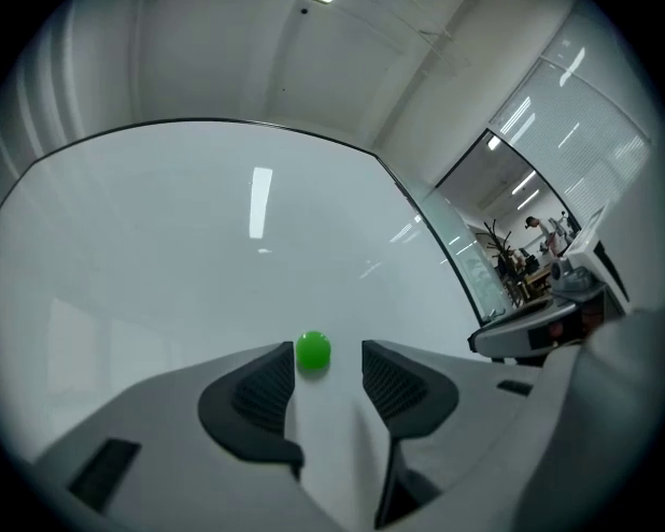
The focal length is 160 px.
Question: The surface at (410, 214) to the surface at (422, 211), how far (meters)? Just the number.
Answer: 0.08

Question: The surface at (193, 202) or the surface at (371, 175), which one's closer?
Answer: surface at (193, 202)

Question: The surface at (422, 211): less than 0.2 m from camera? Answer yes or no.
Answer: No

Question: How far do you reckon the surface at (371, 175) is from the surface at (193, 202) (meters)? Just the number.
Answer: 0.37

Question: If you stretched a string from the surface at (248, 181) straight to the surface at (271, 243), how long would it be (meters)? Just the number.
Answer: 0.11

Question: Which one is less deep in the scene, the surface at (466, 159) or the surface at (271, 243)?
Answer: surface at (271, 243)

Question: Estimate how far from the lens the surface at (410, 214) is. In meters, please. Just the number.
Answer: 0.34

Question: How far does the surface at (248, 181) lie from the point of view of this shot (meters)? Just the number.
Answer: 0.19

